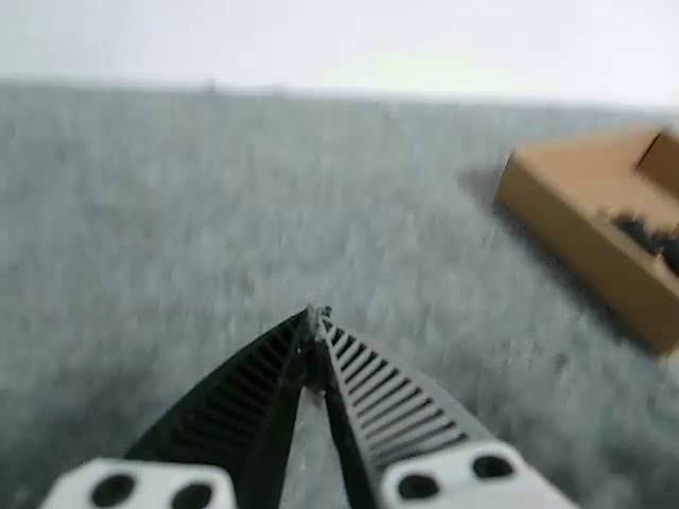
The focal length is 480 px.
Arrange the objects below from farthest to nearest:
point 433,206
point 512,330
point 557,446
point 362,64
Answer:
point 362,64
point 433,206
point 512,330
point 557,446

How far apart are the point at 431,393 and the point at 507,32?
1.390ft

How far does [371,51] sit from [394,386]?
38.9 centimetres

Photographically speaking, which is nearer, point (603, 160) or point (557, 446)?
point (557, 446)

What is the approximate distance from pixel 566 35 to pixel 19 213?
1.506 ft

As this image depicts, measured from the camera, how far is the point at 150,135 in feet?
1.200

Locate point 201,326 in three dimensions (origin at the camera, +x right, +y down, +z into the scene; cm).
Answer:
(-6.9, 3.5, 24.1)

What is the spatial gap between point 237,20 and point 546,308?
0.326m

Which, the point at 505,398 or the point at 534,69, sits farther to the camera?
the point at 534,69

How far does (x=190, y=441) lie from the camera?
3.39 inches

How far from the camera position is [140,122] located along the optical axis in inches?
14.91

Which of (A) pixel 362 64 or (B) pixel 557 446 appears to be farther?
(A) pixel 362 64

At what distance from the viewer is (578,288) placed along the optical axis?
0.940 ft

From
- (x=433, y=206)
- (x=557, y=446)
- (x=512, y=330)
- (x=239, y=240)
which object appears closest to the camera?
(x=557, y=446)

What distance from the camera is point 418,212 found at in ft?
1.074

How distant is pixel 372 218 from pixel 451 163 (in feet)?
0.336

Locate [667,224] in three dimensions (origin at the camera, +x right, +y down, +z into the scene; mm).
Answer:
(235, -24, 343)

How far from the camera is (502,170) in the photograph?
1.242ft

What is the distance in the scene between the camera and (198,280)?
0.861 feet

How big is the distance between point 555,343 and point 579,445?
0.057 meters

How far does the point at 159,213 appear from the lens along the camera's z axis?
11.85 inches

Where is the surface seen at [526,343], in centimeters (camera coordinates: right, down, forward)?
(9.9, 4.5, 25.2)

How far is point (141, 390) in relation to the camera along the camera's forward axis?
21.2 cm
